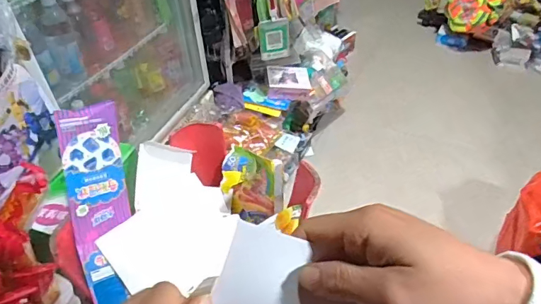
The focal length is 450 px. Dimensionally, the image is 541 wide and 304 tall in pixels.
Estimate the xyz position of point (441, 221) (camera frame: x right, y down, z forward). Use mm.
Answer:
(577, 235, 1524)

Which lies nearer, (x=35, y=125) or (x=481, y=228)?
(x=35, y=125)

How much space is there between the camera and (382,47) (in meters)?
2.12

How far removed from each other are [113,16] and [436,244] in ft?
3.63

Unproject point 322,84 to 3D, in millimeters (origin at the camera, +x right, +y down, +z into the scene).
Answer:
(187, -243, 1625)

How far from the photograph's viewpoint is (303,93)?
4.968ft

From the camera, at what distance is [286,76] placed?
1523 mm

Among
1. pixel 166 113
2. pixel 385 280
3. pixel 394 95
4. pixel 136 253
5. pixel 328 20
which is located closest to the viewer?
pixel 385 280

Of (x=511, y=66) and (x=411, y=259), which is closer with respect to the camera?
(x=411, y=259)

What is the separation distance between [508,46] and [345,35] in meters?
0.69

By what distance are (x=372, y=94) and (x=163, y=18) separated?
891 millimetres

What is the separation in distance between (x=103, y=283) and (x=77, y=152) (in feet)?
0.68

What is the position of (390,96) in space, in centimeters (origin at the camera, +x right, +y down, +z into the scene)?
(47.5, -22.0, 178.7)

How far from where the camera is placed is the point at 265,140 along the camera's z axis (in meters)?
1.42

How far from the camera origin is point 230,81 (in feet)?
5.03

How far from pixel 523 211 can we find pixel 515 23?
1273mm

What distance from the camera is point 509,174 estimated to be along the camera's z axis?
1.50m

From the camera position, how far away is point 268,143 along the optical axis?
1.43m

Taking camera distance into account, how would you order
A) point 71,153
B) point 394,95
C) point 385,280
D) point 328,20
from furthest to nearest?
point 328,20 > point 394,95 > point 71,153 > point 385,280

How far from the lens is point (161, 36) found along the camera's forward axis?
135.5 centimetres

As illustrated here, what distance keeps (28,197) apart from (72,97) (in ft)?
1.98

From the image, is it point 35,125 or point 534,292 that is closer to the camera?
point 534,292

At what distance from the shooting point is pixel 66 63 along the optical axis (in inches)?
41.96
